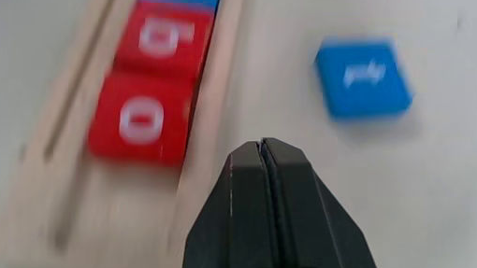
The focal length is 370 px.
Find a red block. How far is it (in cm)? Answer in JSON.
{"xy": [140, 124], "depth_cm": 13.0}
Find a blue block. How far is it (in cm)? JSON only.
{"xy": [363, 80], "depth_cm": 15.9}
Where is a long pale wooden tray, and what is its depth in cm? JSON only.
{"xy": [84, 216], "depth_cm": 13.3}
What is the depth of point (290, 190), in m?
0.069
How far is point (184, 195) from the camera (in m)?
0.133
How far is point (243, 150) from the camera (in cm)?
8.8
